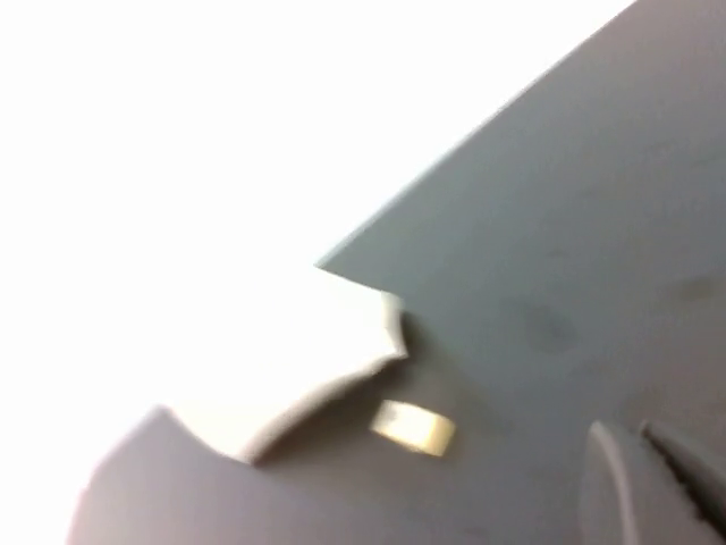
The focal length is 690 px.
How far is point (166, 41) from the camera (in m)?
0.601
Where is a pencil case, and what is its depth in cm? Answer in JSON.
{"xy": [330, 353], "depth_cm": 49.8}
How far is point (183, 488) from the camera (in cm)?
61.2
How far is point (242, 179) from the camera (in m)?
0.677
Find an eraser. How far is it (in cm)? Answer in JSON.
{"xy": [414, 428], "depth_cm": 41.7}
